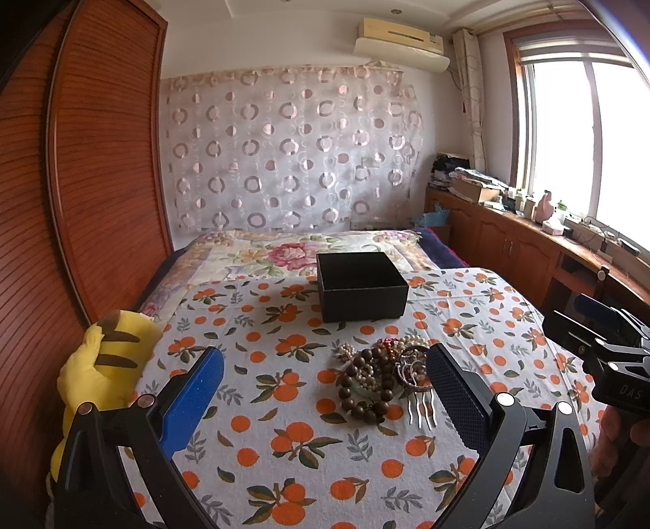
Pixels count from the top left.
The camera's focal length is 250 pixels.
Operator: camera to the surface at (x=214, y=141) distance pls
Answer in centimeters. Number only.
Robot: 173.5
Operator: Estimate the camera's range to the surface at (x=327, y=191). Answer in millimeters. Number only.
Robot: 2101
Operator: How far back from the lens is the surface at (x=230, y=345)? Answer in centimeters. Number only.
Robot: 32.2
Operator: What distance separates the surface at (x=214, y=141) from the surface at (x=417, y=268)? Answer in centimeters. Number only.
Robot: 185.3
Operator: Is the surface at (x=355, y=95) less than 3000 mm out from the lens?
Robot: Yes
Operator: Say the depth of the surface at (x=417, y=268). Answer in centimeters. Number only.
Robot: 113.1
